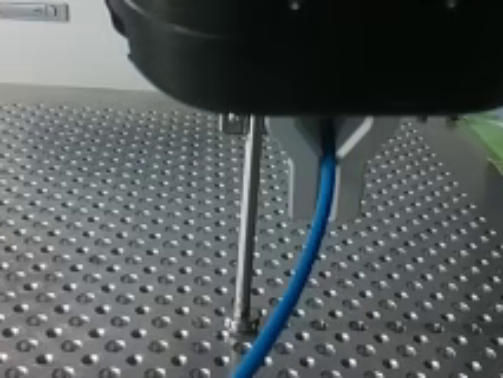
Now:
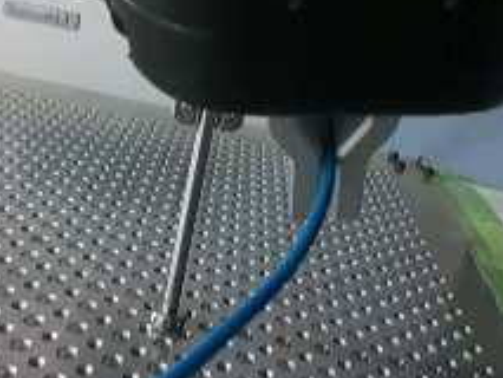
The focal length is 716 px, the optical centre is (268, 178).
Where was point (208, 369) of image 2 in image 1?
[293, 368]
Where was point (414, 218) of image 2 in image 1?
[449, 170]
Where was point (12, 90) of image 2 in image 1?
[26, 103]
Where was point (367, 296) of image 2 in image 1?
[424, 263]
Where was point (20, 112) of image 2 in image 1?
[40, 125]
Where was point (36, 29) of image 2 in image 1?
[28, 28]
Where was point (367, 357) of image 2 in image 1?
[440, 328]
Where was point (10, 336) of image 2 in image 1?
[96, 367]
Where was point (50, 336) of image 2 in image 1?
[133, 360]
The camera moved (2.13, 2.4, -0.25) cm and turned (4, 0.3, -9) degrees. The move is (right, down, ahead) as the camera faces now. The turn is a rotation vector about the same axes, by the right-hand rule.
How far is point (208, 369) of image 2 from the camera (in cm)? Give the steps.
Same point in image 1: (293, 368)
Lens distortion: small
Corrected for the turn = (293, 368) rotated by (-4, -0.3, 9) degrees = (255, 424)
Disparity in y = 424 - 369 = 55 px
Pixels from centre = 424 - 178 = 246 px
Depth = (focal length * move down - pixels from centre * move ahead) / disparity = (716 * 2.4 - 246 * (-0.25)) / 55 = (1718.4 - (-61.5)) / 55 = 1779.9 / 55 = 32.4 cm
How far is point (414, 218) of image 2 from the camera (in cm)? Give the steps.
Same point in image 1: (449, 170)
Lens distortion: small
Corrected for the turn = (449, 170) rotated by (-4, -0.3, 9) degrees = (441, 248)
Disparity in y = 248 - 218 = 30 px
Pixels from centre = 248 - 178 = 70 px
Depth = (focal length * move down - pixels from centre * move ahead) / disparity = (716 * 2.4 - 70 * (-0.25)) / 30 = (1718.4 - (-17.5)) / 30 = 1735.9 / 30 = 57.9 cm
